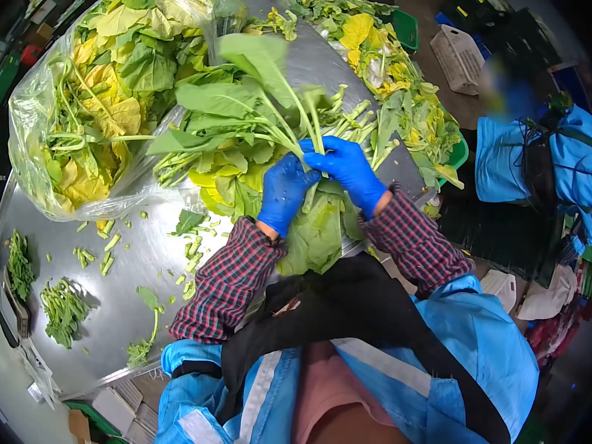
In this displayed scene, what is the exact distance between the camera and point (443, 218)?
4.664 feet

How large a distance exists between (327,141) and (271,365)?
0.29 metres

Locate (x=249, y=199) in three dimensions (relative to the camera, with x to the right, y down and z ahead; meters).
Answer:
(-0.092, -0.044, 0.446)

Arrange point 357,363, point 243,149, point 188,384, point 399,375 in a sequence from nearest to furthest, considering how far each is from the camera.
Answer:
point 399,375, point 357,363, point 188,384, point 243,149

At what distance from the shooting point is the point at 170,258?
51.6 cm

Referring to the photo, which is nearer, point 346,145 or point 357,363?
point 357,363

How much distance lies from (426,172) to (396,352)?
56.6cm

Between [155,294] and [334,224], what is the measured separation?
1.641 feet

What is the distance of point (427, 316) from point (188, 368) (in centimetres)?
29.8

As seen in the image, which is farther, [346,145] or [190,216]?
[190,216]

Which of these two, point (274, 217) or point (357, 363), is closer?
point (357, 363)

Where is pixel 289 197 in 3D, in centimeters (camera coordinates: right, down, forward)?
(-0.9, -3.5, 32.0)

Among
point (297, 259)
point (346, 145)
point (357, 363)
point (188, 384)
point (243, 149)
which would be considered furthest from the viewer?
point (297, 259)

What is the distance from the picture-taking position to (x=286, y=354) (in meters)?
0.18

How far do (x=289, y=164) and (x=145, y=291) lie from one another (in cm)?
52.2

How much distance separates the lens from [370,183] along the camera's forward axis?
301mm

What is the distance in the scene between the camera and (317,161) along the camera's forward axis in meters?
0.31

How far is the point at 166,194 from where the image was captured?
428 millimetres

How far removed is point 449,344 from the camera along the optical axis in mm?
153

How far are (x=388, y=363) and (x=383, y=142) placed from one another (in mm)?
472

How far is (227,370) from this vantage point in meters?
0.19

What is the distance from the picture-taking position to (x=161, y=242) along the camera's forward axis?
1.678ft

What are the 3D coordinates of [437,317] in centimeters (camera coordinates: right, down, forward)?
(16.5, 10.9, 21.0)
